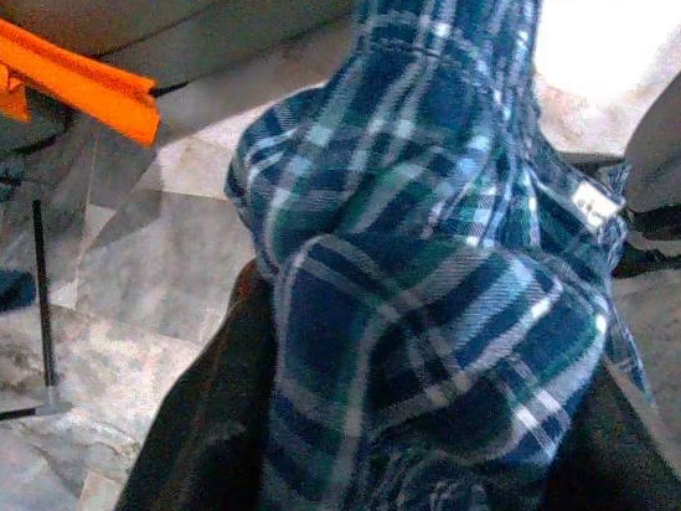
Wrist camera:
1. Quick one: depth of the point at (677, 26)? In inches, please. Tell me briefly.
Around 30.9 inches.
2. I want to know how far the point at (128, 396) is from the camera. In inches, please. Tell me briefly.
Roughly 40.0 inches.
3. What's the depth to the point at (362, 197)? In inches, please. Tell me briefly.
Roughly 2.8 inches.
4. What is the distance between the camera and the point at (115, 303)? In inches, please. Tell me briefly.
Approximately 42.3 inches.
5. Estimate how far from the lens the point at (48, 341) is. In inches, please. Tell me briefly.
43.8 inches.
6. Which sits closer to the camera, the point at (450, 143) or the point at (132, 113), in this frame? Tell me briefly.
Looks like the point at (450, 143).
